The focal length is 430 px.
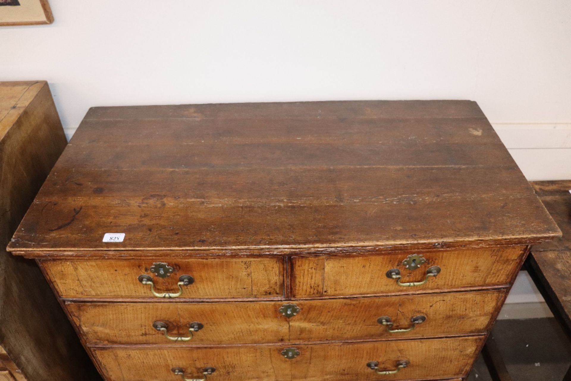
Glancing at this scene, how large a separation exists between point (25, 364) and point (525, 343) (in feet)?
7.03

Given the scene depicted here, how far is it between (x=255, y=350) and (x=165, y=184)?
60 cm

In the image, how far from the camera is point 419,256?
109cm

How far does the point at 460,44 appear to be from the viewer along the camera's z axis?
1431 millimetres

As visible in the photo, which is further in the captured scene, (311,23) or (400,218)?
(311,23)

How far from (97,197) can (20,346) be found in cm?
49

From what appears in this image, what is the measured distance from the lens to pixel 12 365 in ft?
3.86

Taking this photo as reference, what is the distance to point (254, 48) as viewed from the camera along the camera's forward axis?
1.42 m

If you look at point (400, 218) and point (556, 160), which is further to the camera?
point (556, 160)

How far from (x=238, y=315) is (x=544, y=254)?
3.39 feet

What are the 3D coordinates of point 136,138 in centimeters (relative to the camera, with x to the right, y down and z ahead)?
(-47, -16, 134)

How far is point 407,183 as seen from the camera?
3.87 ft

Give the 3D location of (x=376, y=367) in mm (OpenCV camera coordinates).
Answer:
(304, 589, 1417)

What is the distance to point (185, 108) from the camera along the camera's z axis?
58.1 inches

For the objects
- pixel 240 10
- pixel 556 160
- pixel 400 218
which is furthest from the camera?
pixel 556 160

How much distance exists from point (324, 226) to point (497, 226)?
0.43 m

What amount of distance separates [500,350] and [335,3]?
1788 mm

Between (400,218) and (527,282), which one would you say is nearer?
(400,218)

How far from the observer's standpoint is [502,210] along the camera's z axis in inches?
43.5

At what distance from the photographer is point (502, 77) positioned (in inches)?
59.2

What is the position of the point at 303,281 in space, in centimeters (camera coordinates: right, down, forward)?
(5, 24, 113)

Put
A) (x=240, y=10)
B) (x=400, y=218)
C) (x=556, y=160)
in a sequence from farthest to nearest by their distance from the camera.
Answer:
(x=556, y=160), (x=240, y=10), (x=400, y=218)

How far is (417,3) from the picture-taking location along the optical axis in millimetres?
1350
